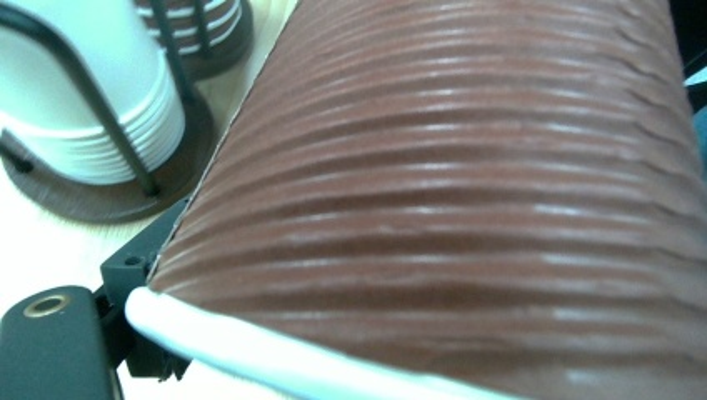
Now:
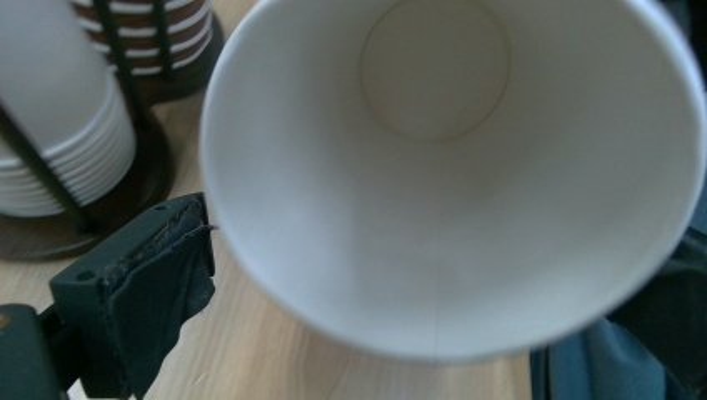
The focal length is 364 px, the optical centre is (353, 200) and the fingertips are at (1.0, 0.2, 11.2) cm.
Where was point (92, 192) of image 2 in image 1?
[155, 159]
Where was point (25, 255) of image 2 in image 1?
[105, 217]
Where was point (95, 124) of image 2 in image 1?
[153, 96]
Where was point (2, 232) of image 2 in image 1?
[86, 198]
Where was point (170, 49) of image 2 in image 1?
[207, 26]
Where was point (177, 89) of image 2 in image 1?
[215, 65]
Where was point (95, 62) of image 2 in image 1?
[150, 44]
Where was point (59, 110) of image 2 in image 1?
[126, 84]
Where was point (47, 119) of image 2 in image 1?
[114, 90]
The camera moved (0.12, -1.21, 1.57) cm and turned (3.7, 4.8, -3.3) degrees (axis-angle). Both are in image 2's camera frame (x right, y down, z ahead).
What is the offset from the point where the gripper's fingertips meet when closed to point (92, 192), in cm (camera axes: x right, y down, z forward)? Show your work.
Match in image 1: (155, 159)
Lens distortion: small
Corrected for the turn = (155, 159) rotated by (-3.7, -4.8, 3.3) degrees = (117, 168)
Shift in x = 117 - 92 = 25 px
Pixels from centre = 117 - 353 = -236 px
Depth = (focal length * move right - pixels from centre * move ahead) / shift = (364 * 0.12 - (-236) * 1.57) / 25 = (43.68 - (-370.52)) / 25 = 414.2 / 25 = 16.6 cm
Right of the camera: about -12.1 cm
Down from the camera: about -0.4 cm
Offset = (right, down, depth) - fingertips = (-12.1, -0.4, 16.6) - (1.0, 0.2, 11.2) = (-13.1, -0.6, 5.4) cm
Would closing now pinch that exact spot? no
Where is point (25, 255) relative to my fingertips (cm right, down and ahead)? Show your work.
Match in image 1: (105, 217)
Lens distortion: small
Corrected for the turn = (105, 217) rotated by (-3.7, -4.8, 3.3) degrees = (55, 226)
Shift in x = 55 - 25 = 30 px
Pixels from centre = 55 - 353 = -298 px
Depth = (focal length * move right - pixels from centre * move ahead) / shift = (364 * 0.12 - (-298) * 1.57) / 30 = (43.68 - (-467.86)) / 30 = 511.54 / 30 = 17.1 cm
Right of the camera: about -15.6 cm
Down from the camera: about 2.6 cm
Offset = (right, down, depth) - fingertips = (-15.6, 2.6, 17.1) - (1.0, 0.2, 11.2) = (-16.6, 2.4, 5.9) cm
Would closing now pinch that exact spot? no
